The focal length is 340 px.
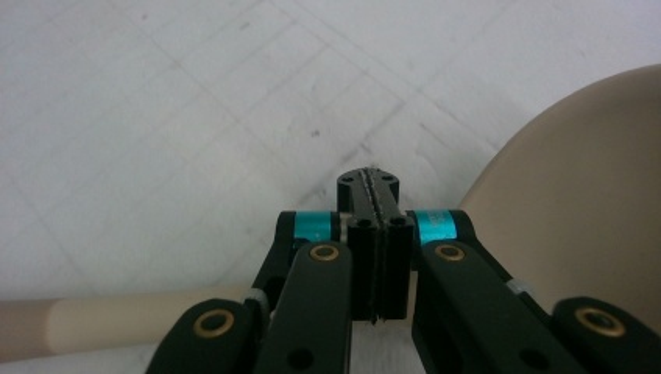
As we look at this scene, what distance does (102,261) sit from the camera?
10.7 centimetres

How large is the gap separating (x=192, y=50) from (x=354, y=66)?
0.065m

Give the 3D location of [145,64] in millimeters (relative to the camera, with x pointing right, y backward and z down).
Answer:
(-73, -133, -48)

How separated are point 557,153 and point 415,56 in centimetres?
7.0

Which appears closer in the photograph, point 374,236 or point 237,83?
point 374,236

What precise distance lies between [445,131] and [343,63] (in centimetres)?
4.7

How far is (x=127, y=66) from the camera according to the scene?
13.3cm

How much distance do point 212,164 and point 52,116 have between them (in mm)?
67

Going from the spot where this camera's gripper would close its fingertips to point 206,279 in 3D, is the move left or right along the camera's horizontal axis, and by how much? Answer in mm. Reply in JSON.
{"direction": "left", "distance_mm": 47}

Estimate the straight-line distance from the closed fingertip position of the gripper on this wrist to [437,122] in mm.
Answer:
43

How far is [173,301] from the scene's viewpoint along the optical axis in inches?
3.40

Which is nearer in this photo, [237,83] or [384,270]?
[384,270]

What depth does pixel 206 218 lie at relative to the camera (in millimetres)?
111

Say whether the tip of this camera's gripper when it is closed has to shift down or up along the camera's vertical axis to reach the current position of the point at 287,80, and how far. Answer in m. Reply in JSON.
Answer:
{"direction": "up", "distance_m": 0.047}

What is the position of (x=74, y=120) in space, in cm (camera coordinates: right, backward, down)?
(-9.5, -12.5, -2.5)

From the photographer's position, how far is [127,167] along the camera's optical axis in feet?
0.388

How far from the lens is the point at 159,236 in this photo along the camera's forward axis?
110 mm

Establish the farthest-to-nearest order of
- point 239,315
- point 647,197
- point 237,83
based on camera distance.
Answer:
point 237,83, point 647,197, point 239,315

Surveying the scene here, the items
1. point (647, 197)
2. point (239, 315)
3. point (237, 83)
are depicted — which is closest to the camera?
point (239, 315)

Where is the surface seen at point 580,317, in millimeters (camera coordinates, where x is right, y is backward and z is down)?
(39, -52, 20)

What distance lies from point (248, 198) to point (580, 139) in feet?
0.307

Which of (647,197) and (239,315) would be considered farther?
(647,197)

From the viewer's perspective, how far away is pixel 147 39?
138mm

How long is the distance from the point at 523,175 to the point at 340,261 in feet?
0.176

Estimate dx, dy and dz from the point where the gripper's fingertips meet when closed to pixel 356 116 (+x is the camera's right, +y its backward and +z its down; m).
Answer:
(0.001, -0.011, -0.032)

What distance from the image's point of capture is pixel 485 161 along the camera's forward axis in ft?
0.380

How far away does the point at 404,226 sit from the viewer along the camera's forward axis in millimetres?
73
